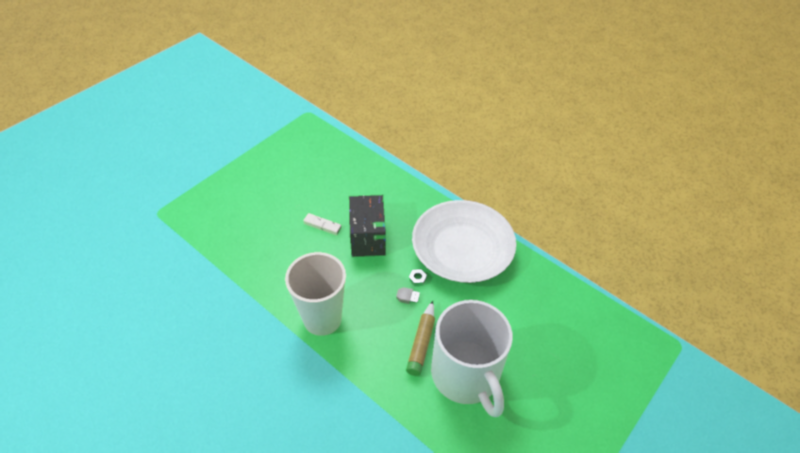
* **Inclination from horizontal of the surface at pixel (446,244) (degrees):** 0°
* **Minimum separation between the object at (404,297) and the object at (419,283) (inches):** 0.4 inches
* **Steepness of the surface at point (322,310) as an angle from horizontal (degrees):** 84°
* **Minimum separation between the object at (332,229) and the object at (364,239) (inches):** 0.5 inches
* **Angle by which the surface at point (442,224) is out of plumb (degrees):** 59°
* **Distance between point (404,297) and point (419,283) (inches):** 1.2 inches
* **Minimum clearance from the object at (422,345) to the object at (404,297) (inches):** 0.6 inches
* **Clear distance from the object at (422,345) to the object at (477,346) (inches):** 0.4 inches
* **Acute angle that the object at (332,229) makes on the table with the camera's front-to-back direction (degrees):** 68°
